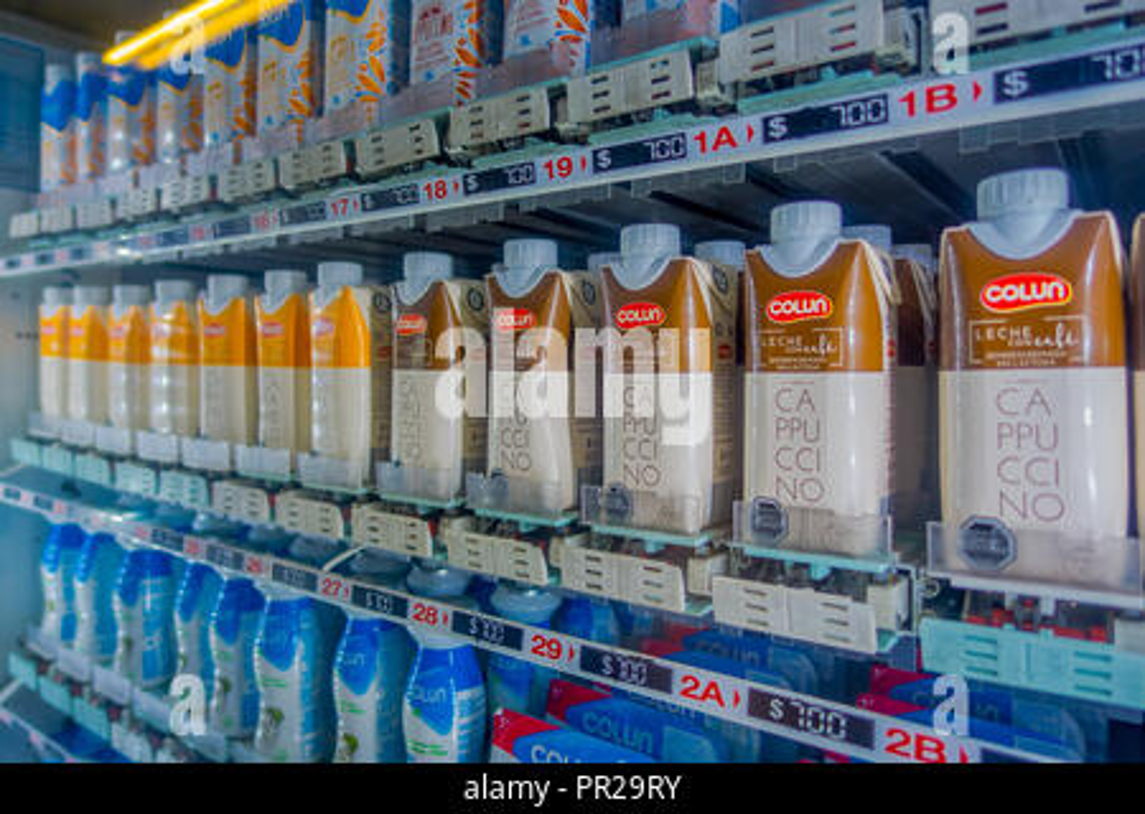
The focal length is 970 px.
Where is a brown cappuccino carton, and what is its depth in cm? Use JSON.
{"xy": [1034, 390], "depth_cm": 37.6}
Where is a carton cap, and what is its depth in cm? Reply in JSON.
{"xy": [1021, 192], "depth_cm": 38.5}
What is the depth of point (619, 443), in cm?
46.6
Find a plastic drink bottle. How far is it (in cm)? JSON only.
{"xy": [293, 680], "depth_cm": 66.2}
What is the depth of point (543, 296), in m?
0.496
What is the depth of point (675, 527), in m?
0.444
